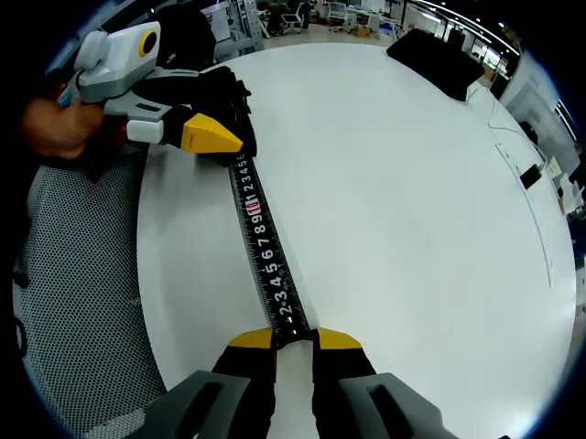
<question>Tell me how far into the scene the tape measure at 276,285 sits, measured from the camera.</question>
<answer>From the viewpoint of this photo, the tape measure at 276,285 is 4.5 inches away.</answer>
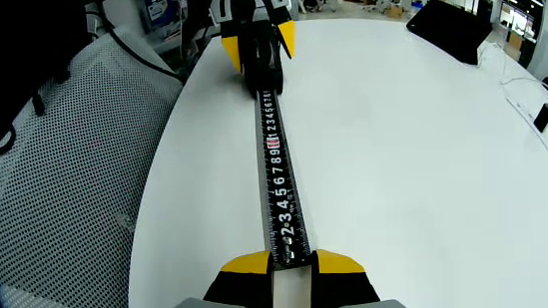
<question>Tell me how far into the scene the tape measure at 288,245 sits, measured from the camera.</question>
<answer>From the viewpoint of this photo, the tape measure at 288,245 is 4.7 inches away.</answer>
